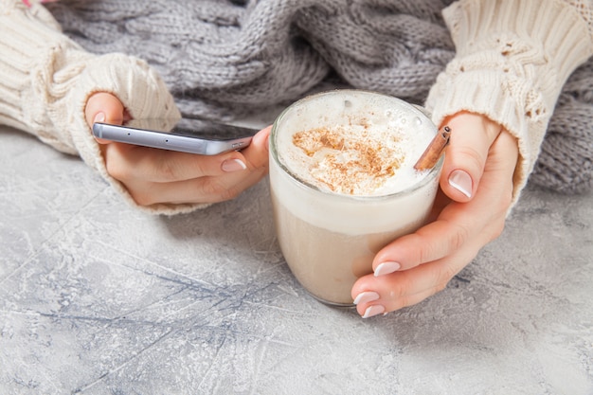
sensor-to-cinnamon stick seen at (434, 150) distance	45.3 centimeters
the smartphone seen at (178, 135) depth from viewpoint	48.1 centimeters
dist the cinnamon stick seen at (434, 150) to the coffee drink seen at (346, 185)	4.8 centimeters
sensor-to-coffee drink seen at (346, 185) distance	46.0 centimeters
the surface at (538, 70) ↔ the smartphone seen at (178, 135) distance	24.1 centimeters
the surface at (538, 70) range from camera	57.3 centimeters
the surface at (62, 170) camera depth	60.7 centimeters
